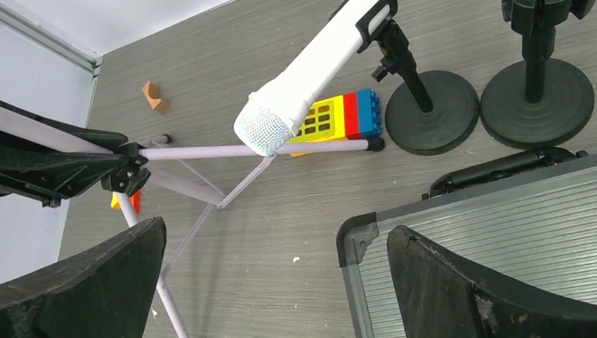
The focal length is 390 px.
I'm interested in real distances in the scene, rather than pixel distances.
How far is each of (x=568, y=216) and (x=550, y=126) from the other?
0.495 feet

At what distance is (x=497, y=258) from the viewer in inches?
13.03

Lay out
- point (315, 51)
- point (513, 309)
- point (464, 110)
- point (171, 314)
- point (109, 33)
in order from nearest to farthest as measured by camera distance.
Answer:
point (513, 309) < point (315, 51) < point (464, 110) < point (171, 314) < point (109, 33)

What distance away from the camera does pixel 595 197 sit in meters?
0.310

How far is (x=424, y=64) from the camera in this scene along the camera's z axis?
53.9 centimetres

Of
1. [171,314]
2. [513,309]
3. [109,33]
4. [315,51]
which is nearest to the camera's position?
[513,309]

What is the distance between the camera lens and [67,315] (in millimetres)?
79

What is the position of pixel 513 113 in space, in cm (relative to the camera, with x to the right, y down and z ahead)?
(24.3, -6.3, 44.7)

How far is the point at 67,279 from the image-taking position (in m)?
0.082

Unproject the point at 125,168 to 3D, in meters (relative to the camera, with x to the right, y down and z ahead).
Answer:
(-0.184, 0.000, 0.403)

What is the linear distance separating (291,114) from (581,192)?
240 millimetres

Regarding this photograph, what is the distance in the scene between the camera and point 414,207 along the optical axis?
38.0 centimetres

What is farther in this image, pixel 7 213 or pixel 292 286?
pixel 7 213

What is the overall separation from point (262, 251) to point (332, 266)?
0.375ft

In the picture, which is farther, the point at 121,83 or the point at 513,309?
the point at 121,83

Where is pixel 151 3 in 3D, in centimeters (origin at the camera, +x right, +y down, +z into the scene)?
(-31.3, -35.3, 81.7)

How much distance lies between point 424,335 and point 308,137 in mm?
454

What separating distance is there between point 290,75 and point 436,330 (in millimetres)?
242

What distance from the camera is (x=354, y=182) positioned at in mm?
534

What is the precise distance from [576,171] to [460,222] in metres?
0.097

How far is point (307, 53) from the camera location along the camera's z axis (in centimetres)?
32.0

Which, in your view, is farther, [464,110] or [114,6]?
[114,6]

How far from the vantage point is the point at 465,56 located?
20.27 inches
